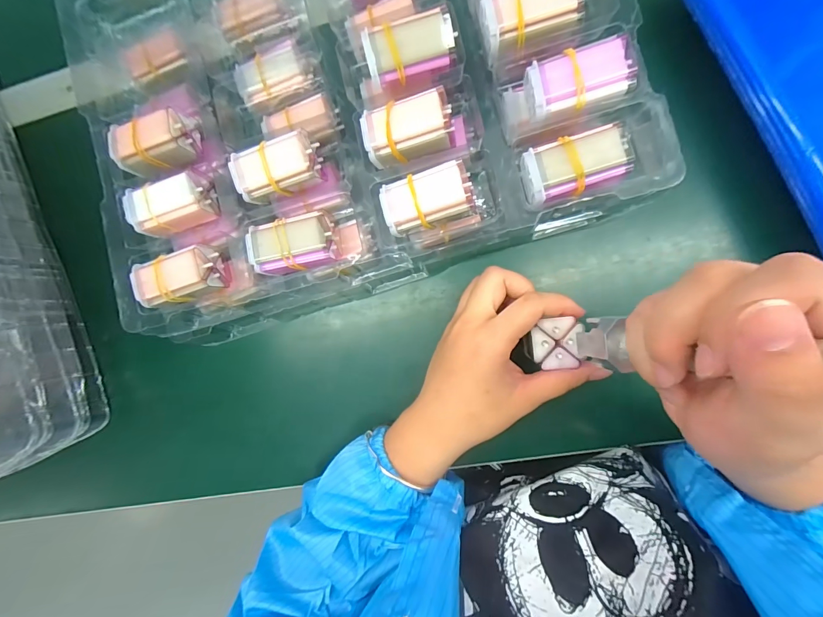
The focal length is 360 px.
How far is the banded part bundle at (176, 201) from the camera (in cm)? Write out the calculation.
Edges: (125, 219), (215, 191)
Actual span ~ 7.3 cm
Span in the image = sqrt((215 - 125)**2 + (219 - 191)**2) = 94 px
Depth = focal length * actual span / span in the image = 360 * 7.3 / 94 = 28.0 cm
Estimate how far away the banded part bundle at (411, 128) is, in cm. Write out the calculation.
Edges: (362, 140), (451, 113)
Actual span ~ 6.3 cm
Span in the image = sqrt((451 - 362)**2 + (140 - 113)**2) = 93 px
Depth = focal length * actual span / span in the image = 360 * 6.3 / 93 = 24.4 cm
